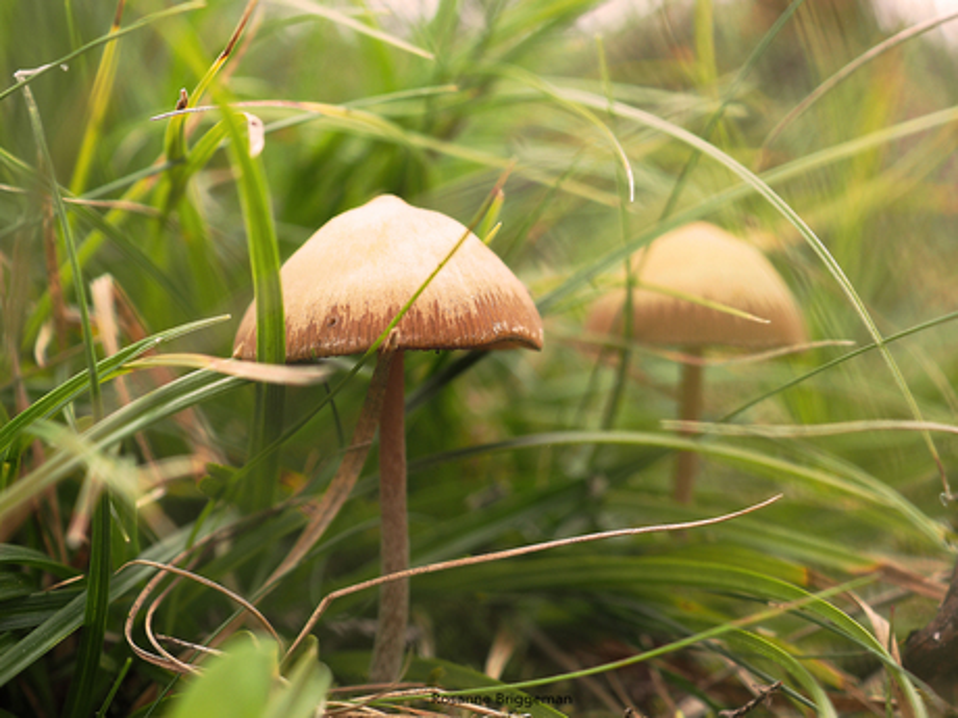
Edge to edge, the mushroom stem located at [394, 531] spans 4 millimetres.
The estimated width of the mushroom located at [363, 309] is 37 millimetres.
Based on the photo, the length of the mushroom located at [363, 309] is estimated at 59 millimetres.
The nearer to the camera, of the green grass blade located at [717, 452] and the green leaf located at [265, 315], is the green leaf.
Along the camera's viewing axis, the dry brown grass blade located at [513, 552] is 100 millimetres out.
